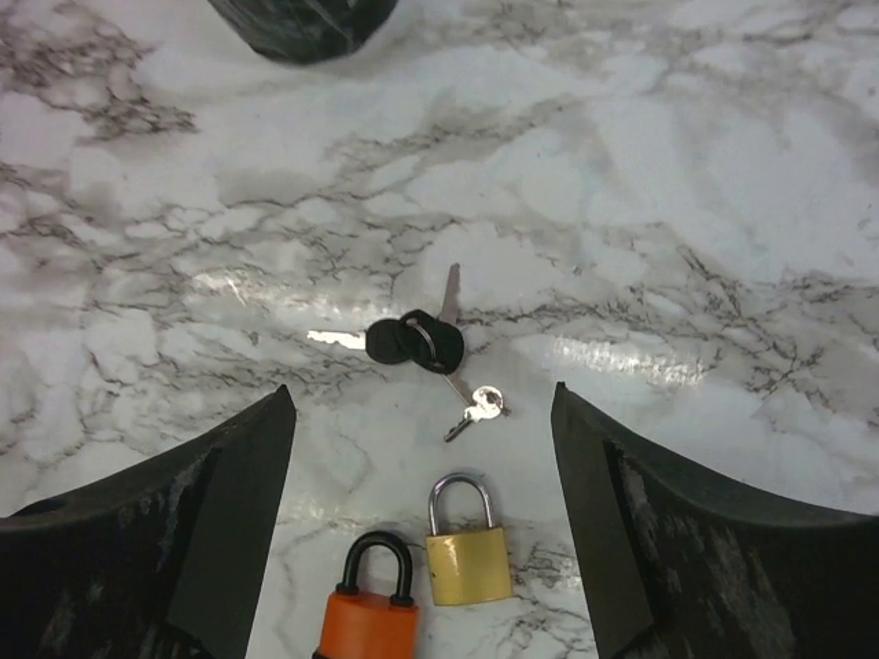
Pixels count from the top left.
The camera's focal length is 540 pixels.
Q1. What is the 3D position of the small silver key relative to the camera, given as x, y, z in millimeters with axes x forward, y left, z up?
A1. (258, -18, -35)

